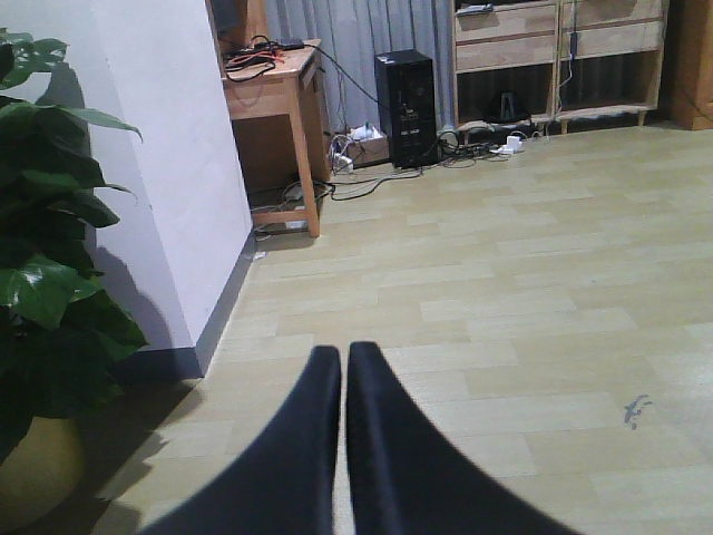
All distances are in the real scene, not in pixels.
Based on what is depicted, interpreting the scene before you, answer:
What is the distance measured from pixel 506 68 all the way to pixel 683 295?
2205mm

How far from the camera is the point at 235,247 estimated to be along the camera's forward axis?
2.095m

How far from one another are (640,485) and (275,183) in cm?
241.1

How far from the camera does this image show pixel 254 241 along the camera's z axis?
2.383 metres

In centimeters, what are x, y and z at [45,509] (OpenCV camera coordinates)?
(-65.9, 59.1, 123.4)

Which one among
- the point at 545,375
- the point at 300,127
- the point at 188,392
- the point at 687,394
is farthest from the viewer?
the point at 300,127

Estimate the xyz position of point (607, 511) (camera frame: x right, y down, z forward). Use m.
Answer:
(0.518, 0.523, 1.087)

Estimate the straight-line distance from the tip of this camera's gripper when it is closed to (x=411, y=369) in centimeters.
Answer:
147.9

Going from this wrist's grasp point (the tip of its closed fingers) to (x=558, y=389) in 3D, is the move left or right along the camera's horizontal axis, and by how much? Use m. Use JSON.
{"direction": "right", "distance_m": 0.466}

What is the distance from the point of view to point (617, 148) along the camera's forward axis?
260.7 cm

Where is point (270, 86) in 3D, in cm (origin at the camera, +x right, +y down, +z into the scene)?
(-28.8, -62.7, 220.6)

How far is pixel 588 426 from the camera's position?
1290mm

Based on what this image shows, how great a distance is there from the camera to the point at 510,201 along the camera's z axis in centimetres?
221.3

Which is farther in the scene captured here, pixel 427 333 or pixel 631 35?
pixel 631 35

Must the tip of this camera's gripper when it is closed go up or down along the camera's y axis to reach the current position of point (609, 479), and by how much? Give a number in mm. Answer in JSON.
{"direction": "down", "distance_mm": 459}

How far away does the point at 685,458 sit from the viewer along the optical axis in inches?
46.21

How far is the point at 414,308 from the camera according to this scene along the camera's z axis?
1.577 m

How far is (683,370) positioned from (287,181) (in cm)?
220.7

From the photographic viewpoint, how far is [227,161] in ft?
6.897

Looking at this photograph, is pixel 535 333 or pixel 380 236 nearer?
pixel 535 333

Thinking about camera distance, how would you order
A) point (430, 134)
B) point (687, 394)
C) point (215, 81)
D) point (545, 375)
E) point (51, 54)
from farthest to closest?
point (430, 134)
point (215, 81)
point (687, 394)
point (545, 375)
point (51, 54)

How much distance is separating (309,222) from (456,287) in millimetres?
951

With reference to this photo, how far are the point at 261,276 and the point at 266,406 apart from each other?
0.764m

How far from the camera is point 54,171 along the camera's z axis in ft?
3.202

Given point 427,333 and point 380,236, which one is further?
point 380,236

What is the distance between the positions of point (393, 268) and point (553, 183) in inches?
36.42

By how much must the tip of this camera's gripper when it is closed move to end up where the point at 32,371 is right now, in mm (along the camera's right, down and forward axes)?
(-578, 209, 921)
